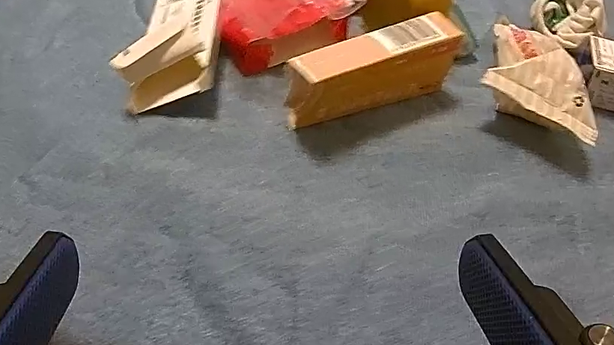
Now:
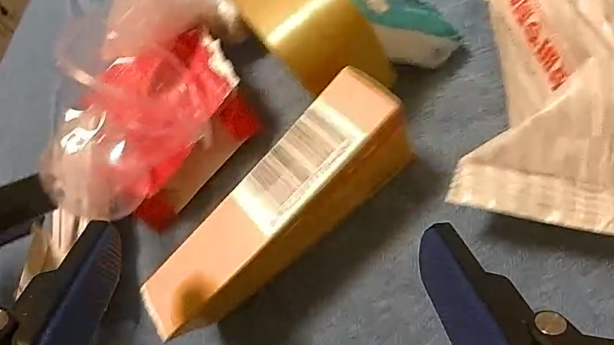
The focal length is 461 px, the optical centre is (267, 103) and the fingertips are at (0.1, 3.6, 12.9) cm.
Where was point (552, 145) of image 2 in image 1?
[535, 76]
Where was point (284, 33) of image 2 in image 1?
out of view
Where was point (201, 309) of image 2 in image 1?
[334, 80]
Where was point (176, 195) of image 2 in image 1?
[274, 55]
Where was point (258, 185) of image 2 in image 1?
[387, 34]
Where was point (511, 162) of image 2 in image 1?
[514, 77]
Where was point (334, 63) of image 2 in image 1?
[430, 8]
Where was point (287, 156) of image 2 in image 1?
[406, 29]
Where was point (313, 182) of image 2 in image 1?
[419, 42]
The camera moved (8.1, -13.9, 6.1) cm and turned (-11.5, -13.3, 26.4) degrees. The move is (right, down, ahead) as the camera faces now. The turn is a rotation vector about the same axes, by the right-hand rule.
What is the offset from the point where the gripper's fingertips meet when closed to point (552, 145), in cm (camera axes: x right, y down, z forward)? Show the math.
Same point in image 1: (535, 76)
Lens distortion: too large to triangulate
Depth ≈ 11.0 cm
Right of the camera ≈ 7.9 cm
Down from the camera ≈ 1.2 cm
From the fingertips = (right, down, depth) - fingertips = (7.9, 1.2, 11.0) - (0.1, 3.6, 12.9) = (7.8, -2.4, -1.9) cm
Would closing now pinch that exact spot? no
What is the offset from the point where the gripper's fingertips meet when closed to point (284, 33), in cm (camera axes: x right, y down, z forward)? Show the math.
Same point in image 1: out of view, so can't triangulate
Depth ≈ 14.9 cm
Right of the camera = (x - centre x) * depth / focal length = (284 - 267) * 14.9 / 461 = 0.5 cm
Down from the camera = (y - centre y) * depth / focal length = (33 - 103) * 14.9 / 461 = -2.3 cm
From the fingertips = (right, down, depth) - fingertips = (0.5, -2.3, 14.9) - (0.1, 3.6, 12.9) = (0.4, -5.9, 2.0) cm
Would closing now pinch that exact spot? no
